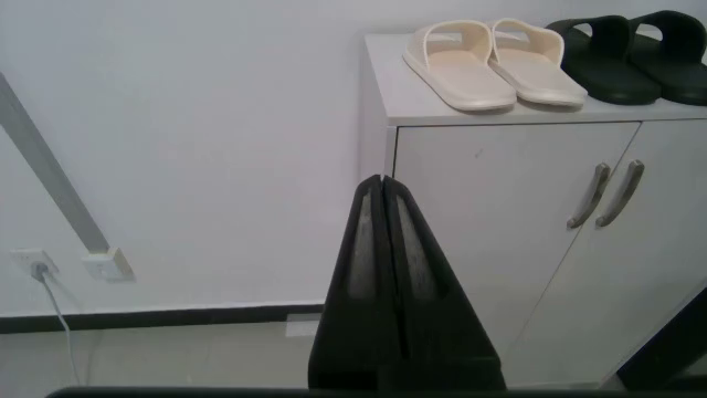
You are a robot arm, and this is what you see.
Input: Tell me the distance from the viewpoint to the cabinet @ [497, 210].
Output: 14.7 inches
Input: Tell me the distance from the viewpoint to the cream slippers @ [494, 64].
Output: 13.7 inches
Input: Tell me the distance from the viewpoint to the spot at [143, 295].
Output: 31.1 inches
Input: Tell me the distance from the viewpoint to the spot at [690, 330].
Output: 25.6 inches
